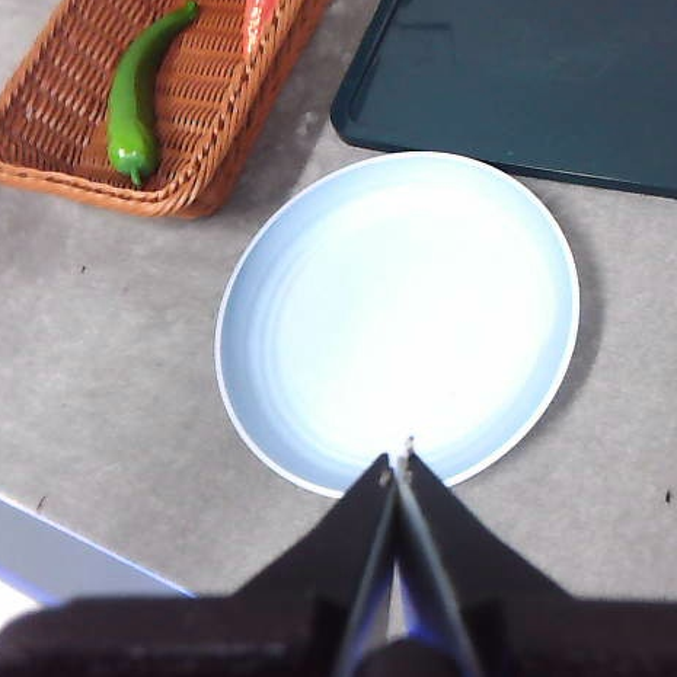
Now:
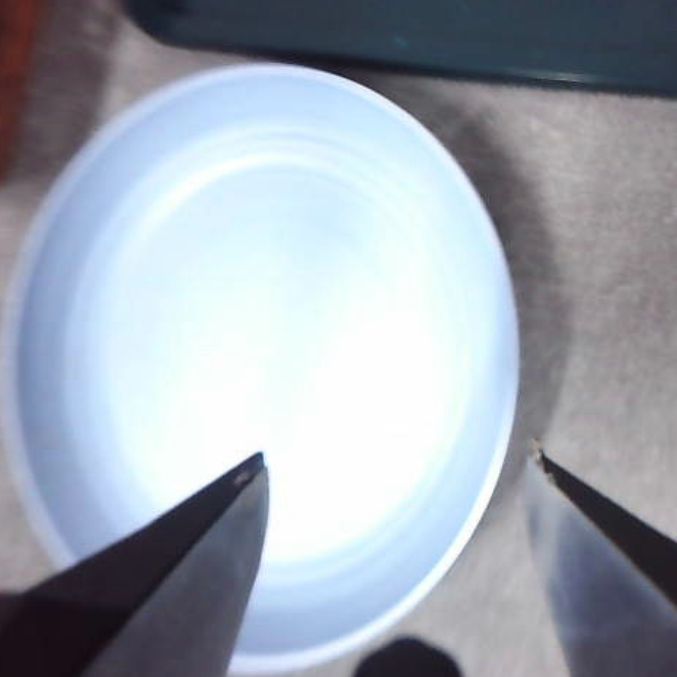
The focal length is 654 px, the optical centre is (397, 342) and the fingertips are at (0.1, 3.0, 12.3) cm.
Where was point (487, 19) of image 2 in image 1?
[562, 148]
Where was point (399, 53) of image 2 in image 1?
[507, 159]
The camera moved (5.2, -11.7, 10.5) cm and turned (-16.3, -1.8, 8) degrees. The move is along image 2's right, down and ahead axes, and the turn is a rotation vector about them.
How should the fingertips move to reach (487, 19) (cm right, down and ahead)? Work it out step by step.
Match in image 1: (562, 148)
Lens distortion: small
Without the rotation = (562, 148) rotated by (16.3, 1.8, -8) degrees = (563, -110)
Parallax in y = -110 - 19 = -129 px
Pixels from centre = -110 - 342 = -452 px
Depth = (focal length * move down - pixels from centre * move ahead) / parallax = (654 * (-11.7) - (-452) * 10.5) / (-129) = (-7651.8 - (-4746)) / (-129) = -2905.8 / (-129) = 22.5 cm
Right of the camera = (x - centre x) * depth / focal length = (487 - 397) * 22.5 / 654 = 3.1 cm
Down from the camera = (y - centre y) * depth / focal length = (19 - 342) * 22.5 / 654 = -11.1 cm
Offset = (right, down, depth) - fingertips = (3.1, -11.1, 22.5) - (0.1, 3.0, 12.3) = (3.0, -14.1, 10.2) cm
Would the fingertips close on that exact spot? no
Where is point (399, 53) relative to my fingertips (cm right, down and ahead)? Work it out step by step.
Match in image 1: (507, 159)
Lens distortion: small
Without the rotation = (507, 159) rotated by (16.3, 1.8, -8) degrees = (500, -85)
Parallax in y = -85 - 53 = -138 px
Pixels from centre = -85 - 342 = -427 px
Depth = (focal length * move down - pixels from centre * move ahead) / parallax = (654 * (-11.7) - (-427) * 10.5) / (-138) = (-7651.8 - (-4483.5)) / (-138) = -3168.3 / (-138) = 23.0 cm
Right of the camera = (x - centre x) * depth / focal length = (399 - 397) * 23.0 / 654 = 0.1 cm
Down from the camera = (y - centre y) * depth / focal length = (53 - 342) * 23.0 / 654 = -10.2 cm
Offset = (right, down, depth) - fingertips = (0.1, -10.2, 23.0) - (0.1, 3.0, 12.3) = (0.0, -13.2, 10.7) cm
Would the fingertips close on that exact spot? no
